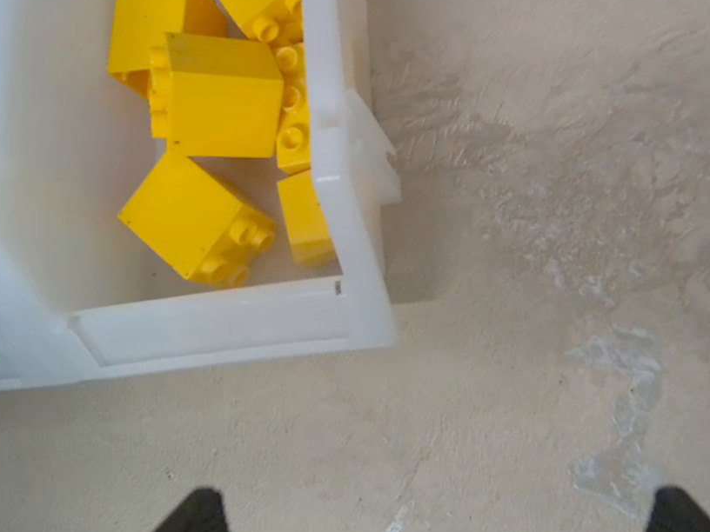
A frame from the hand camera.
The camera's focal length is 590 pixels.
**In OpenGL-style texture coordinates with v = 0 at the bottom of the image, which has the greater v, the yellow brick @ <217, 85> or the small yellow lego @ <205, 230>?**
The yellow brick

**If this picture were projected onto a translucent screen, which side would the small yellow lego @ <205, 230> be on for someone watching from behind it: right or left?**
Right

